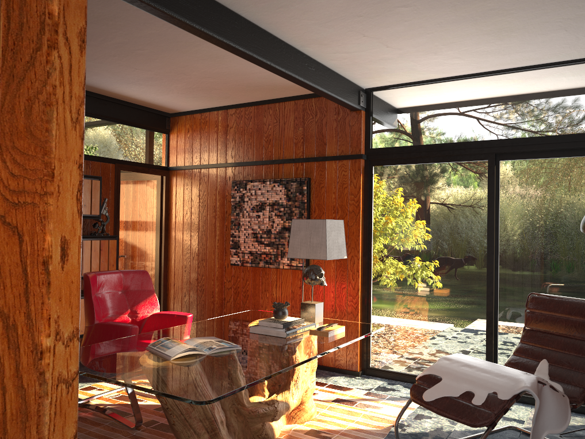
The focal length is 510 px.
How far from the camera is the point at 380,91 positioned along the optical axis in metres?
4.56

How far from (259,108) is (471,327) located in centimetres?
287

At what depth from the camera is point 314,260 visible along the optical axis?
4.78 meters

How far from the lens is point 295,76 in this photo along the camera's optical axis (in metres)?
3.60

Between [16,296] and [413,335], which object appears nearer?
[16,296]

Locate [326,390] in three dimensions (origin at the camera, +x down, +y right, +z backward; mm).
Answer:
(1376, 273, -4107)

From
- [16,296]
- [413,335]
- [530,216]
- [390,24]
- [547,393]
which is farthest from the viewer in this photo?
[413,335]

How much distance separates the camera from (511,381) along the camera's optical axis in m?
2.64

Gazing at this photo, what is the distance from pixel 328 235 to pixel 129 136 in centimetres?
288

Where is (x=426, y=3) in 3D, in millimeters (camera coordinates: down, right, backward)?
(-1213, 752, -2861)

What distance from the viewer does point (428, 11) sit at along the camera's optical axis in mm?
2974

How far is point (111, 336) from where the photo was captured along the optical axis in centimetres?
335

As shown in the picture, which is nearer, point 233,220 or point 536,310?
point 536,310

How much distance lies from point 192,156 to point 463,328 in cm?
330

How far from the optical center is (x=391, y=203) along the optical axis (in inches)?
177

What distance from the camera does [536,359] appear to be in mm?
3281

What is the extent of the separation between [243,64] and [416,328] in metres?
2.60

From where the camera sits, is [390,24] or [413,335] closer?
[390,24]

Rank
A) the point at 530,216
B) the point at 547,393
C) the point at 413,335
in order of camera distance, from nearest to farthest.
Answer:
the point at 547,393
the point at 530,216
the point at 413,335

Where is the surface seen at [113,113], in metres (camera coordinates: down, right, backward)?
(-1.07, -1.80, -5.14)

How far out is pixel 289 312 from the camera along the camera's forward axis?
4915 mm

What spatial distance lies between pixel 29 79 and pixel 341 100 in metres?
3.61

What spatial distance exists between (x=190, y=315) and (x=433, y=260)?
6.67 feet
